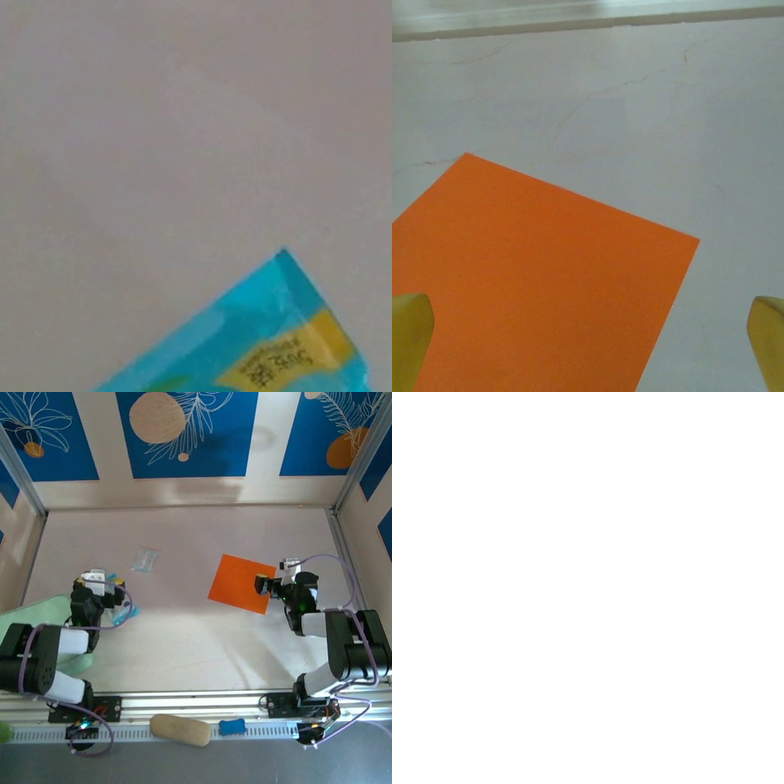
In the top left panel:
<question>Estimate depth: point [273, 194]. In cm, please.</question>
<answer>23.0 cm</answer>
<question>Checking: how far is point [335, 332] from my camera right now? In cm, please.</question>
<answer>18.1 cm</answer>
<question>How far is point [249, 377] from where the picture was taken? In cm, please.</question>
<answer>17.5 cm</answer>
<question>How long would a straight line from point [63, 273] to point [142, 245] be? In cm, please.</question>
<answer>2.4 cm</answer>
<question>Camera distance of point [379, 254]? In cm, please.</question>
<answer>21.1 cm</answer>
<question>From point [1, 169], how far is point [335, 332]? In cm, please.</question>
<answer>12.8 cm</answer>
